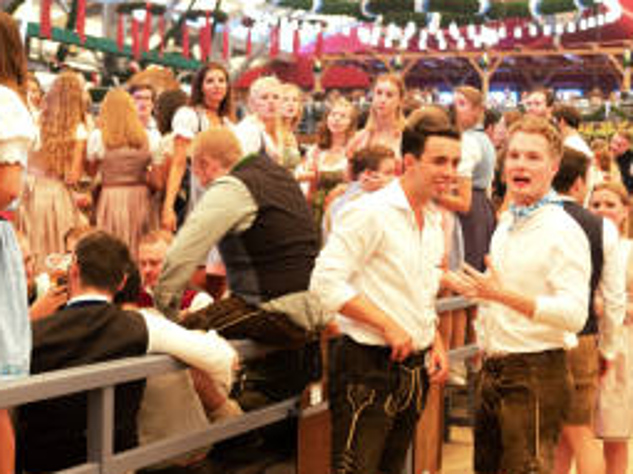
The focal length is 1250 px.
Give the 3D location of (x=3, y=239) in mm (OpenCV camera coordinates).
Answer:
(-801, 7, 3147)

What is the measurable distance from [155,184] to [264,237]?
5.80 ft

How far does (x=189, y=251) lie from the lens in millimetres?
3989

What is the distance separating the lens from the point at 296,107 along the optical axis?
6319 mm

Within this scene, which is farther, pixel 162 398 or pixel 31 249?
pixel 31 249

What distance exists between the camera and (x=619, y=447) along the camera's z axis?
5080 millimetres

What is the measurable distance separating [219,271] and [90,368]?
7.96ft

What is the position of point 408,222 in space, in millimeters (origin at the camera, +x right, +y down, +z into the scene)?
(252, -42, 3497)

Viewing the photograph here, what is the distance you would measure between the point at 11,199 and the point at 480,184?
4.03 metres

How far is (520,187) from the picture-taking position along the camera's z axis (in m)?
3.79

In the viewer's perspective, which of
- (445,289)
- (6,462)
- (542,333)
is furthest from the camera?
(445,289)

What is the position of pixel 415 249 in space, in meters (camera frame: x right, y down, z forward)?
(0.27, 0.03, 3.51)

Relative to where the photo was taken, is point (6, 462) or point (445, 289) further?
point (445, 289)

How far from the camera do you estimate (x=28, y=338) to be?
3.20 m

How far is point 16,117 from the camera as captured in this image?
299 cm

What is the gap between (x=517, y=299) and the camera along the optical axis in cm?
356

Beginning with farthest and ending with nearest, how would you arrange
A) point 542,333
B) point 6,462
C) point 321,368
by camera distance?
point 321,368
point 542,333
point 6,462

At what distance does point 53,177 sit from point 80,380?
2.41m

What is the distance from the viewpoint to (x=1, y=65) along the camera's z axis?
10.1 feet

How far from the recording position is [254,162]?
422 centimetres

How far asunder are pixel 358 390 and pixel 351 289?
0.29 meters

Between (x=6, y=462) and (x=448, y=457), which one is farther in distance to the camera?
(x=448, y=457)

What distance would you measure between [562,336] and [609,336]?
2.42ft
